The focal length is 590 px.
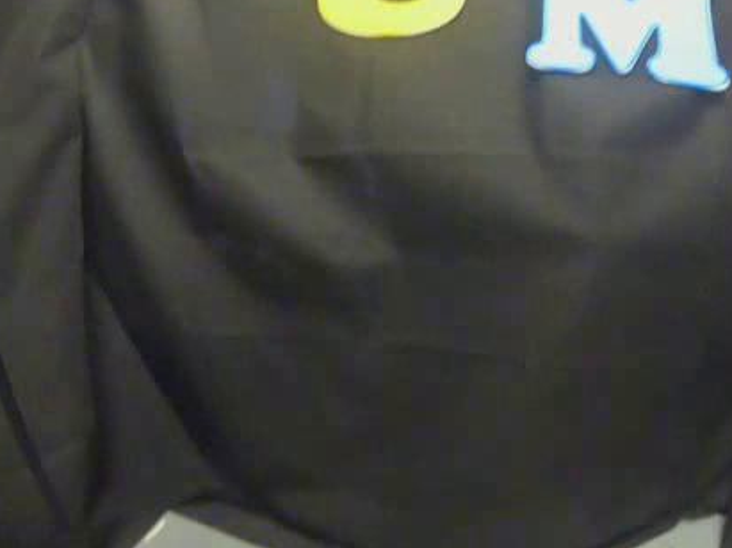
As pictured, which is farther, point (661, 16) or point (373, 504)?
point (373, 504)

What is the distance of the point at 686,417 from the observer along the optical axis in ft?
3.00

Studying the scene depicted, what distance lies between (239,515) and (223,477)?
0.426 feet

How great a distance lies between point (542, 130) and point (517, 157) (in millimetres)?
65

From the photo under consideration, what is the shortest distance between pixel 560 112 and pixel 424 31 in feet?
0.87

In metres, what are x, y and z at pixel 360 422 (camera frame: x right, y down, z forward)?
(-0.012, 0.310, 1.021)

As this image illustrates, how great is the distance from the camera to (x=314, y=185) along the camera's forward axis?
946 millimetres

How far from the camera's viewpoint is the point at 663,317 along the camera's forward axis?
87.0 centimetres

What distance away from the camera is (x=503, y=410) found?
0.96 metres

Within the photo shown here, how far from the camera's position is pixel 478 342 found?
940 millimetres

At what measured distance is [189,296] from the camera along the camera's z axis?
3.318 feet

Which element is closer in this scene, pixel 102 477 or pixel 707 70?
pixel 707 70

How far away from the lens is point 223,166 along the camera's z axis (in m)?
0.96

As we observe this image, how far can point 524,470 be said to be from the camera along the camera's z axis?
994 mm

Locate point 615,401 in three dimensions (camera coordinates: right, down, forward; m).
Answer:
(0.446, 0.246, 0.925)

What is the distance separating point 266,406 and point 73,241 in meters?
0.54

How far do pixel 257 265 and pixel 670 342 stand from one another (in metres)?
0.73

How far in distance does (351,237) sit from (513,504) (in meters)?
0.67

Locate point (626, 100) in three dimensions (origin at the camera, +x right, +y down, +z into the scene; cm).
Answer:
(40.1, -33.5, 81.5)

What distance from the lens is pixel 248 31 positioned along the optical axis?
916mm

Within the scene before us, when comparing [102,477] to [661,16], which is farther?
[102,477]
